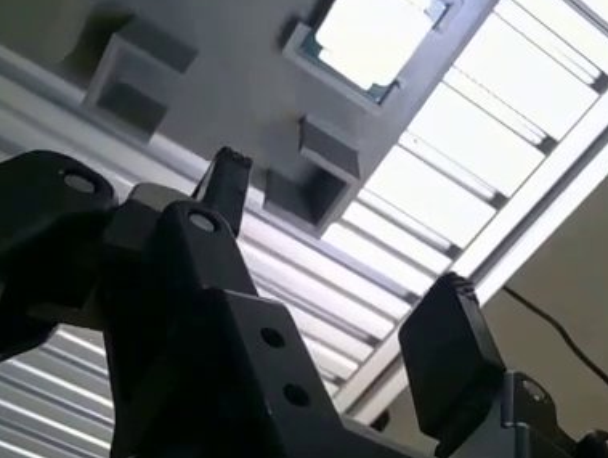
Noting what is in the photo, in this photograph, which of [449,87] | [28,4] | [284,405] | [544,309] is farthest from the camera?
[544,309]

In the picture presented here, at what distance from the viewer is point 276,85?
31.7 cm

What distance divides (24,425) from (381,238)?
0.284 metres

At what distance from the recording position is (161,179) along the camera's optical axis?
351mm

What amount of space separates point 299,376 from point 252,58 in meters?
0.253

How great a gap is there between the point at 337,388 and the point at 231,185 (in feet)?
1.027

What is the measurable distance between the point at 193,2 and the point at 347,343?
0.724ft

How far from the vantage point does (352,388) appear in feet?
1.377

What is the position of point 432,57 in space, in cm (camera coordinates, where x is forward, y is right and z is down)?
(30.8, 6.2, -8.2)

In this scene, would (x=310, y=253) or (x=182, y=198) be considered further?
(x=310, y=253)

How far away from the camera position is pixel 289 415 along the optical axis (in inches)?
2.85

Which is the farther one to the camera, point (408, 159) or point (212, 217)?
point (408, 159)

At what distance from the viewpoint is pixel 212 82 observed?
1.040 feet

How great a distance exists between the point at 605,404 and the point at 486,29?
1456 mm

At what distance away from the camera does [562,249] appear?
4.306ft

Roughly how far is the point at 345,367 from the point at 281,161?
0.153m

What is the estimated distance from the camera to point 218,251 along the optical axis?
0.102 meters

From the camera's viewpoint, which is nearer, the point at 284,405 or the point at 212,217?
the point at 284,405

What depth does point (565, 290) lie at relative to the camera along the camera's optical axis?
1360 millimetres

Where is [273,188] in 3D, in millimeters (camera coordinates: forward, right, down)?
(322, -15, -20)

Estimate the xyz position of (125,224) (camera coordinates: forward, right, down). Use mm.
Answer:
(107, -30, -1)

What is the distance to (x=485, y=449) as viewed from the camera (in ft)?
0.330

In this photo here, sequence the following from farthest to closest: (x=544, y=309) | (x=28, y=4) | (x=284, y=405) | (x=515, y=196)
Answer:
(x=544, y=309), (x=515, y=196), (x=28, y=4), (x=284, y=405)
